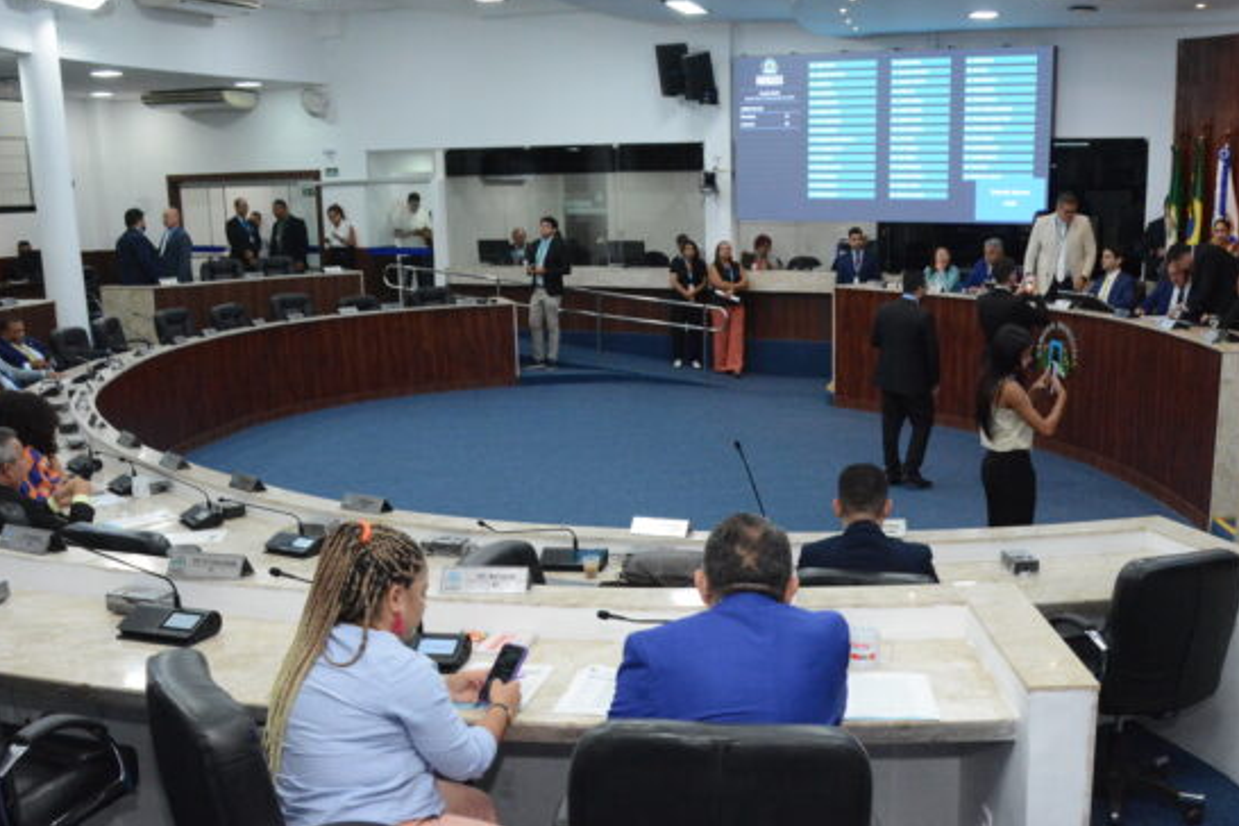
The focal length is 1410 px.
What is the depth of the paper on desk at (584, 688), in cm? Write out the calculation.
Edges: (555, 704), (611, 703)
Real size ≈ 12.0 cm
Size in the image = √((611 - 555)² + (704 - 703)²) = 56 px
Depth = focal length · real size / size in the image = 1410 · 12.0 / 56 = 302.1 cm
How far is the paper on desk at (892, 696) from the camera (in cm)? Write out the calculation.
Edges: (846, 698), (936, 698)
Real size ≈ 19.0 cm
Size in the image = 936 - 846 = 90 px
Depth = focal length · real size / size in the image = 1410 · 19.0 / 90 = 297.7 cm
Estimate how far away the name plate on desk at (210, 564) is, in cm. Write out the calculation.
Edges: (166, 568), (254, 568)
Real size ≈ 23.0 cm
Size in the image = 254 - 166 = 88 px
Depth = focal length · real size / size in the image = 1410 · 23.0 / 88 = 368.5 cm
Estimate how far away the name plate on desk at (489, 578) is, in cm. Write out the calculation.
Edges: (440, 580), (529, 580)
Real size ≈ 22.5 cm
Size in the image = 529 - 440 = 89 px
Depth = focal length · real size / size in the image = 1410 · 22.5 / 89 = 356.5 cm
